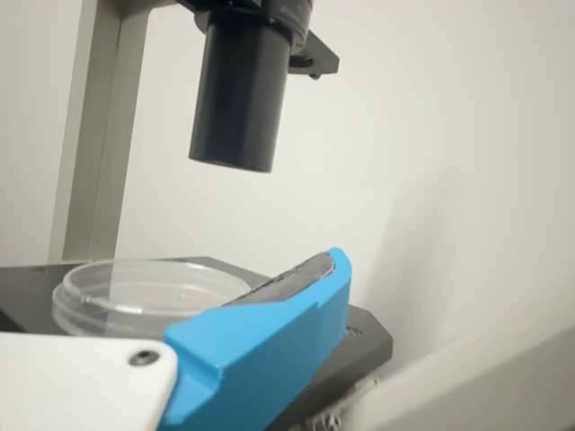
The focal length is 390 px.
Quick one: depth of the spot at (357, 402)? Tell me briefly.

The depth of the spot at (357, 402) is 13.5 centimeters.

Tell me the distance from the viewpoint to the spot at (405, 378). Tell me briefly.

The z-distance from the camera to the spot at (405, 378) is 12.9 centimeters.

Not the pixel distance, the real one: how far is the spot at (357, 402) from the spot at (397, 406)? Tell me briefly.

The distance from the spot at (357, 402) to the spot at (397, 406) is 1.5 centimeters.

